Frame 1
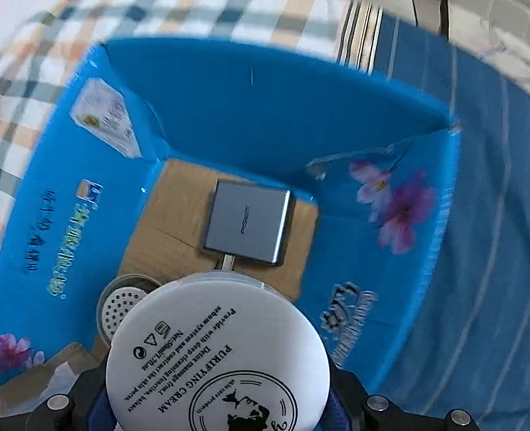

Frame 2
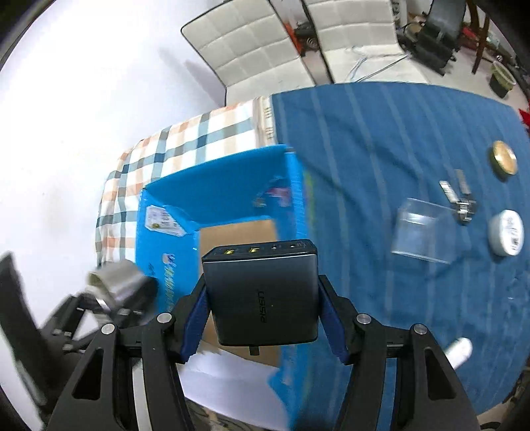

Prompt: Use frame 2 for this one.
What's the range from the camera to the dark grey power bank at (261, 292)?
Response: About 103 mm.

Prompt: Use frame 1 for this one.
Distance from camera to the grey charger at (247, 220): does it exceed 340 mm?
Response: No.

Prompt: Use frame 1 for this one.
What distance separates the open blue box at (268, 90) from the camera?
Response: About 175 mm.

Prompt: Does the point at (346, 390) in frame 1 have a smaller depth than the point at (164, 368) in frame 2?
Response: No.

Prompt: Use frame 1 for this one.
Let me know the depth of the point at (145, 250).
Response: About 258 mm.

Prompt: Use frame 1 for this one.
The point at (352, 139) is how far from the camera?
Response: About 178 mm.

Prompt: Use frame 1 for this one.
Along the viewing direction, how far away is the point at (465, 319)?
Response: About 205 mm.

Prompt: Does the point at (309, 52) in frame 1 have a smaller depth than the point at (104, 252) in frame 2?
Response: Yes.

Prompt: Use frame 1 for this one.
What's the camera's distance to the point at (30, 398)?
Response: About 174 mm.

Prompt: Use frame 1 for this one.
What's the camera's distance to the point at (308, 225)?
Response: About 237 mm.

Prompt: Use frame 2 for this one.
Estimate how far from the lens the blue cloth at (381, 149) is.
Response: About 259 mm.

